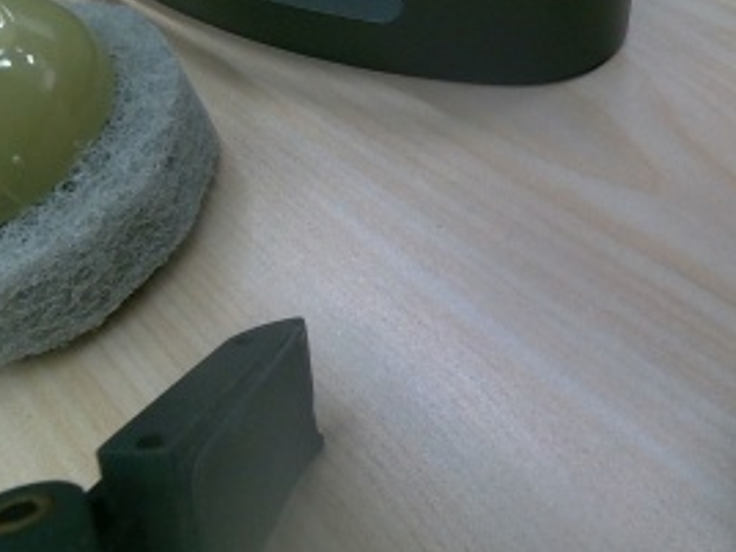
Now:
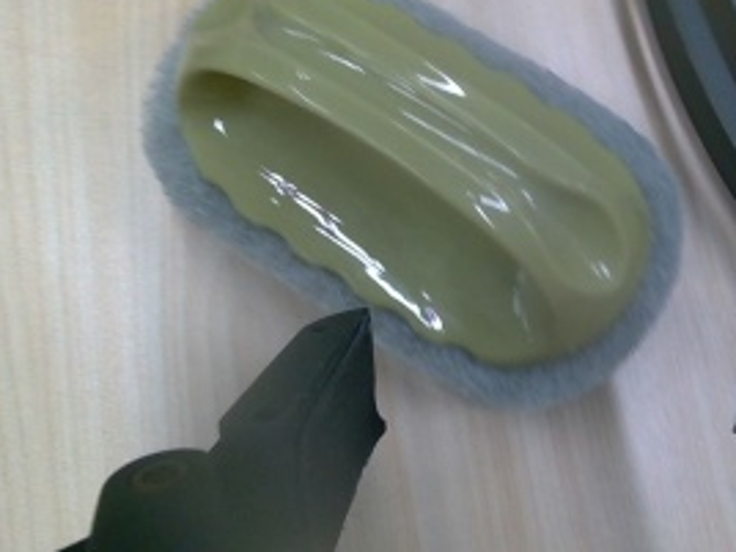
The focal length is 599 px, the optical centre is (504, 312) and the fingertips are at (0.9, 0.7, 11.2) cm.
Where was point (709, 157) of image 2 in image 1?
[213, 26]
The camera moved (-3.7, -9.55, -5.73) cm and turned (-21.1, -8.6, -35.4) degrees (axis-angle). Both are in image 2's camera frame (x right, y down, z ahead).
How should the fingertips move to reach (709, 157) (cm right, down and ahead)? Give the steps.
Same point in image 1: (213, 26)
Lens distortion: small
Without the rotation = (213, 26) rotated by (21.1, 8.6, 35.4) degrees = (591, -431)
Parallax in y = -431 - 157 = -588 px
Pixels from centre = -431 - 312 = -743 px
Depth = (focal length * move down - pixels from centre * move ahead) / parallax = (599 * (-9.55) - (-743) * (-5.73)) / (-588) = (-5720.45 - 4257.39) / (-588) = -9977.84 / (-588) = 17.0 cm
Right of the camera = (x - centre x) * depth / focal length = (709 - 504) * 17.0 / 599 = 5.8 cm
Down from the camera = (y - centre y) * depth / focal length = (157 - 312) * 17.0 / 599 = -4.4 cm
From the fingertips = (right, down, depth) - fingertips = (5.8, -4.4, 17.0) - (0.9, 0.7, 11.2) = (4.9, -5.1, 5.8) cm
Between the fingers? no
